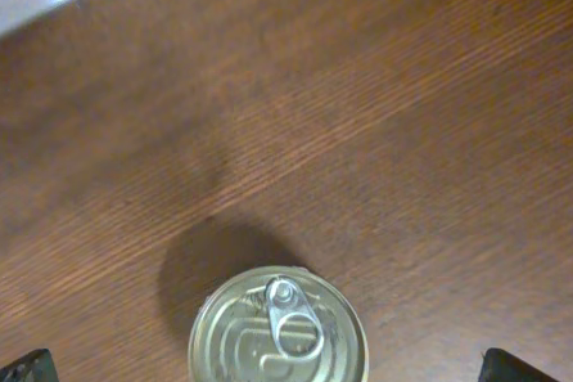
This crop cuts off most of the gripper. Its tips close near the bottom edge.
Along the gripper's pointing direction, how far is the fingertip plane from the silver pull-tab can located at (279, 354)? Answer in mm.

75 mm from the fingertips.

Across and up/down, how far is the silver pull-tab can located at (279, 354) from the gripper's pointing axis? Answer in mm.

Move the gripper 3 mm right and 63 mm down.

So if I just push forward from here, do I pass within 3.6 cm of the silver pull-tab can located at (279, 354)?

No.

